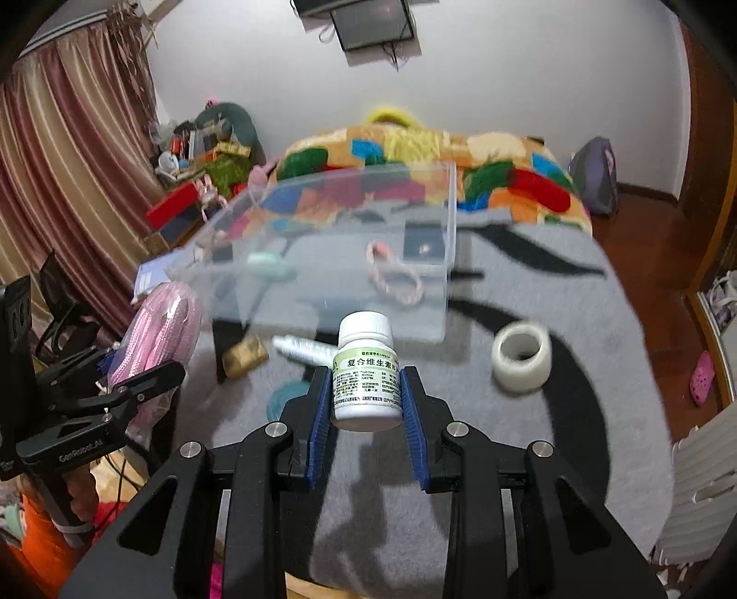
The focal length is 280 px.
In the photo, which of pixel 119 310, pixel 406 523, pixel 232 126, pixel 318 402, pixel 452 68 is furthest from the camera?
pixel 232 126

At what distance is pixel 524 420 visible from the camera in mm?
140

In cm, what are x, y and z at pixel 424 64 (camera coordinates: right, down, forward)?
(34.1, -130.6, 109.9)

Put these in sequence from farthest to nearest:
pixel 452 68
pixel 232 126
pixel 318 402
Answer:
pixel 232 126 → pixel 452 68 → pixel 318 402

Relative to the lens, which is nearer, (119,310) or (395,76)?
(395,76)

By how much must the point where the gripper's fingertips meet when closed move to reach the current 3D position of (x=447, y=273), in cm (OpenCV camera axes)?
(4.6, -5.4, 2.2)

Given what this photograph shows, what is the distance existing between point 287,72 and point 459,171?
4.485ft

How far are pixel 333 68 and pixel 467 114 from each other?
81.4 centimetres

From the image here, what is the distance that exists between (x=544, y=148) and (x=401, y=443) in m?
0.995

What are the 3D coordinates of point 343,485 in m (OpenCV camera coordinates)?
(-0.011, 0.104, 0.141)

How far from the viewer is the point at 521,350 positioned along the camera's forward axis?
16.1cm

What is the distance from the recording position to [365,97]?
1329mm

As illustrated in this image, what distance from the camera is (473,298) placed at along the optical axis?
21.6cm

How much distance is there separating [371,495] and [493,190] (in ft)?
2.105

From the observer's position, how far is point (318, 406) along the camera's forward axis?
9.1cm

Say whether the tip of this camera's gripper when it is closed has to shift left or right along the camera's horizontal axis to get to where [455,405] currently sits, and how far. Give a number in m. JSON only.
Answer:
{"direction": "right", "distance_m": 0.057}

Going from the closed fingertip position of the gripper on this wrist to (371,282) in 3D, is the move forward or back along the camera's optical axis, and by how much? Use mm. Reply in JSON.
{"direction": "forward", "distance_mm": 43}

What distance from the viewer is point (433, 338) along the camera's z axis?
0.648ft

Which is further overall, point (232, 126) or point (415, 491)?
point (232, 126)

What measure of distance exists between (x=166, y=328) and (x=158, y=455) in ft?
0.405

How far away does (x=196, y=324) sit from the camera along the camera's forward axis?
6.73 inches

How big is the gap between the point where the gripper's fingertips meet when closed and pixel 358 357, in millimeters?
25

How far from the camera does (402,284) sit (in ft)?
0.547

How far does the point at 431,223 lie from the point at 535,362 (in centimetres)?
20.2

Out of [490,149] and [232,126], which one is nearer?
[490,149]

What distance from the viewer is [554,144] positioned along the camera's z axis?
3.971 ft

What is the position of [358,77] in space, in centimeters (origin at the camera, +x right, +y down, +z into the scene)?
(-1.7, -129.7, 123.4)
